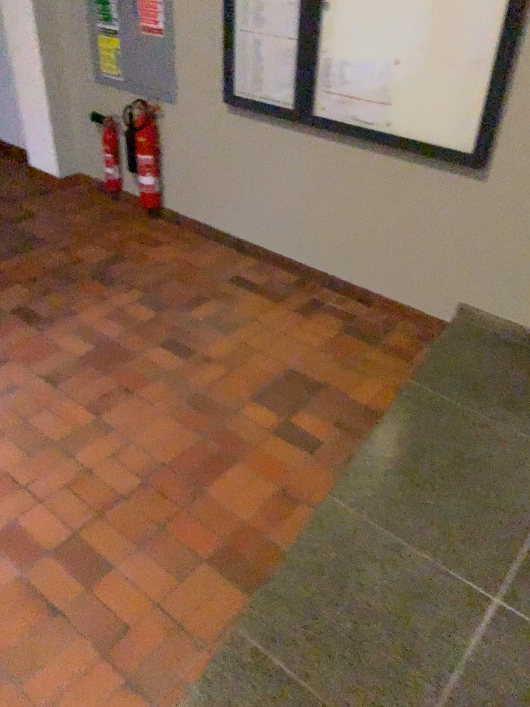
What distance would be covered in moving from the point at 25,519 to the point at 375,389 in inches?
59.4

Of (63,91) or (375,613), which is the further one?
(63,91)

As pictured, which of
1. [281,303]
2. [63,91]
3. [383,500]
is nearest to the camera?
[383,500]

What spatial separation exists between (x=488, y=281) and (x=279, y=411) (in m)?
1.18

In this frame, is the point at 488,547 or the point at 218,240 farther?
the point at 218,240

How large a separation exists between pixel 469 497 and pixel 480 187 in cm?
139

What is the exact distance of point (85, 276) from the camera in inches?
134

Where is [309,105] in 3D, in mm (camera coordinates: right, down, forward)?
(230, -1224, 2998)

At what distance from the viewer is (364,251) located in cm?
318

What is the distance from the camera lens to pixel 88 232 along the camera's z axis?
152 inches

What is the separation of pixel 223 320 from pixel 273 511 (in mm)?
1236

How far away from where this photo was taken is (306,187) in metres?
3.26

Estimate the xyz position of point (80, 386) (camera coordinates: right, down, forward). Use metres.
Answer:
(-0.81, 0.18, 2.60)

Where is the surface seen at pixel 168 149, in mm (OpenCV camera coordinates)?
(-617, -1270, 3811)

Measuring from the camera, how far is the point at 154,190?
394 centimetres

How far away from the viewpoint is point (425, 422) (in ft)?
7.41

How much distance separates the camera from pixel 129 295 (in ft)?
10.6

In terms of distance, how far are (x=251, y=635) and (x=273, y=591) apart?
15 cm

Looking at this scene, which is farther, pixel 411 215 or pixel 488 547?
pixel 411 215

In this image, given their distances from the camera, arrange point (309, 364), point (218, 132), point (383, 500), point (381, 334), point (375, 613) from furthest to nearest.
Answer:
1. point (218, 132)
2. point (381, 334)
3. point (309, 364)
4. point (383, 500)
5. point (375, 613)

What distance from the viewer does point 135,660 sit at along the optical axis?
165 cm

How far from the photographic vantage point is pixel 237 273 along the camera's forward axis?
3.46 m

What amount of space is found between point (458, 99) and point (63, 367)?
6.88 feet
